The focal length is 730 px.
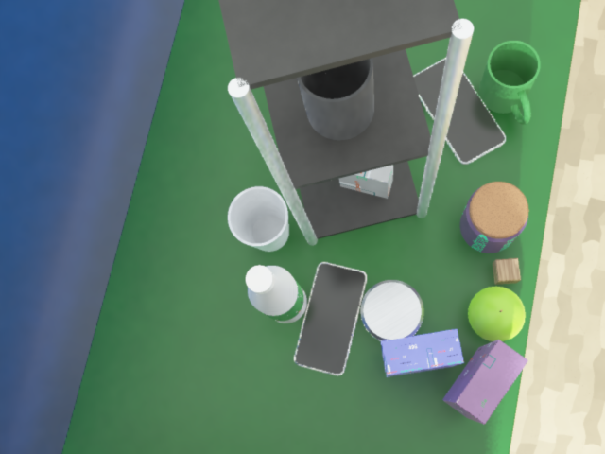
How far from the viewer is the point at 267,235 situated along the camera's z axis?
3.456 feet

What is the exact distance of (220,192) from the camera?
1.079 metres

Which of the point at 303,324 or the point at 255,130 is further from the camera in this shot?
the point at 303,324

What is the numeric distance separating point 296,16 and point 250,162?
57.2cm

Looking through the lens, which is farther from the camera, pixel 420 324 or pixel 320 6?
pixel 420 324

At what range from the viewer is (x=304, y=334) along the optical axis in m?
1.013

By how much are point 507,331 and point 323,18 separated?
0.563 m

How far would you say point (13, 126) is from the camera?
0.869m

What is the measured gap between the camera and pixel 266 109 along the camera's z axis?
3.607 ft

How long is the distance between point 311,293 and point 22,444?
18.41 inches

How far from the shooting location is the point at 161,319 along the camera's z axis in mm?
1048

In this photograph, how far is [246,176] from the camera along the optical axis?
42.52 inches

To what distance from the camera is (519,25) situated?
42.70 inches

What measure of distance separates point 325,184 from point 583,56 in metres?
1.036

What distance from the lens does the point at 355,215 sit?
3.415ft

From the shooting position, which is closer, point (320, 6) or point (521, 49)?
point (320, 6)

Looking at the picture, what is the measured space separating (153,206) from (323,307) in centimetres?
29.7

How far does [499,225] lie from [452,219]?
0.393 feet

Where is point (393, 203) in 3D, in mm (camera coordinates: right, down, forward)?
(130, -33, 1039)

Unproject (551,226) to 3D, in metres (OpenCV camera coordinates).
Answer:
(0.581, -0.001, 1.697)

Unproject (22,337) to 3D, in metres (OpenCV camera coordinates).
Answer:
(-0.379, 0.149, 0.984)

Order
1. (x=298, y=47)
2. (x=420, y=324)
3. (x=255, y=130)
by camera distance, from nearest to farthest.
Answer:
(x=298, y=47) → (x=255, y=130) → (x=420, y=324)

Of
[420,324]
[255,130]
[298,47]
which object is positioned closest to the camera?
[298,47]
